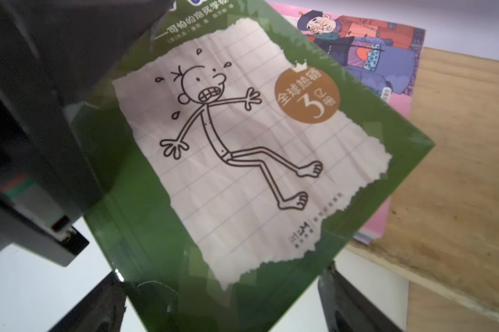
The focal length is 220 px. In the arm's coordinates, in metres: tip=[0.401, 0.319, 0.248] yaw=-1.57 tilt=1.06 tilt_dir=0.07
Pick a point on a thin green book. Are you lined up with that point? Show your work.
Thin green book: at (248, 153)
Spot straight below the gripper: (221, 279)
Offset right in the image ≈ 0.016 m
Offset up in the image ≈ 0.049 m
Image right, in the arm's axes = (cos(yaw), sin(yaw)) = (cos(-1.57), sin(-1.57)) = (0.001, -1.000)
Image up, in the arm's axes = (-sin(yaw), cos(yaw)) = (1.000, 0.001)
Move = offset right · image right + offset up · image up = 0.016 · (0.001, -1.000) + 0.049 · (1.000, 0.001) = (0.049, -0.016) m
Target = tip + move = (0.401, 0.319) + (0.049, -0.016) = (0.450, 0.303) m
Length of the move = √(0.049² + (-0.016)²) = 0.052 m
Lined up (within 0.02 m)? 0.052 ≥ 0.02, so no
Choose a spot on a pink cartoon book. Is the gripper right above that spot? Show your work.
Pink cartoon book: at (375, 49)
Spot straight below the gripper: (221, 279)
Offset right in the image ≈ 0.116 m
Offset up in the image ≈ 0.142 m
Image right, in the arm's axes = (cos(yaw), sin(yaw)) = (cos(-1.57), sin(-1.57)) = (0.001, -1.000)
Image up, in the arm's axes = (-sin(yaw), cos(yaw)) = (1.000, 0.001)
Move = offset right · image right + offset up · image up = 0.116 · (0.001, -1.000) + 0.142 · (1.000, 0.001) = (0.142, -0.116) m
Target = tip + move = (0.401, 0.319) + (0.142, -0.116) = (0.543, 0.203) m
Length of the move = √(0.142² + (-0.116)²) = 0.183 m
Lined up (within 0.02 m)? 0.183 ≥ 0.02, so no
